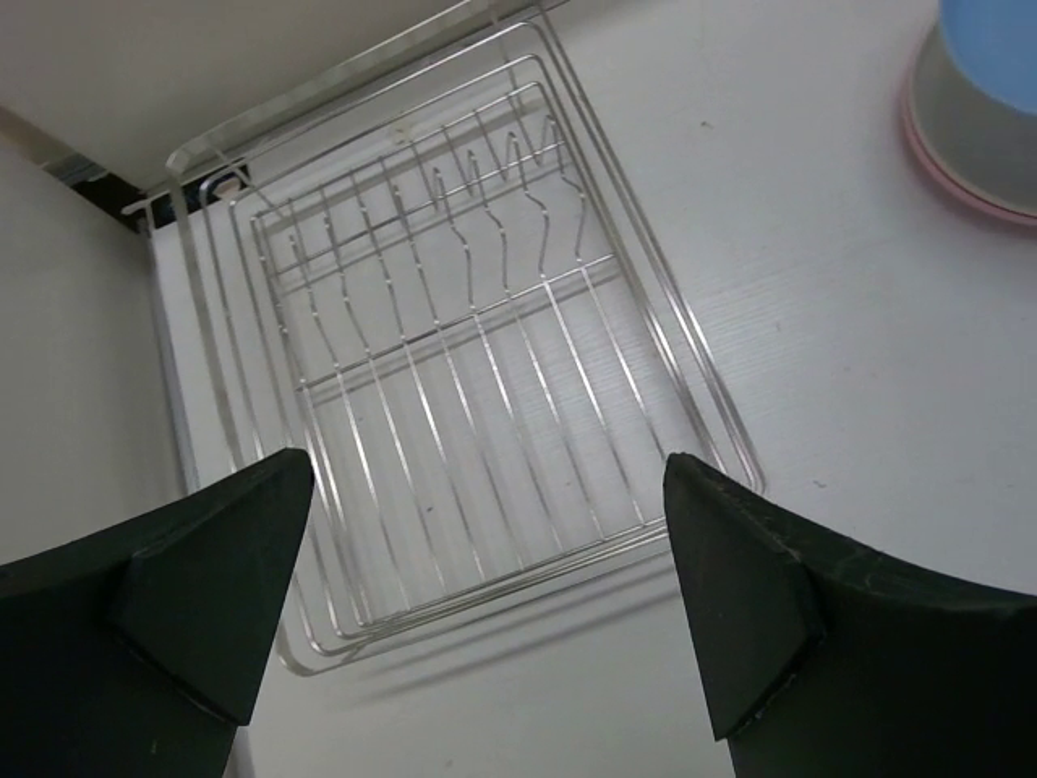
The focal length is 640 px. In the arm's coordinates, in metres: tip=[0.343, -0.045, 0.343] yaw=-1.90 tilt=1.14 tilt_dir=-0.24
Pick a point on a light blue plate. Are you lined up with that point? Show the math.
Light blue plate: at (989, 33)
Going straight down, the gripper lands at: (595, 528)
Error right in the image ≈ 0.247 m
Error up in the image ≈ 0.276 m
Image right, in the arm's axes = (cos(yaw), sin(yaw)) = (cos(-1.90), sin(-1.90)) = (-0.323, -0.946)
Image up, in the arm's axes = (-sin(yaw), cos(yaw)) = (0.946, -0.323)
Move = error right × image right + error up × image up = 0.247 × (-0.323, -0.946) + 0.276 × (0.946, -0.323) = (0.181, -0.323) m
New position = tip + move = (0.343, -0.045) + (0.181, -0.323) = (0.524, -0.368) m
Distance to move = √(0.181² + (-0.323)²) = 0.370 m
Lined up (within 0.02 m)? 0.370 ≥ 0.02, so no
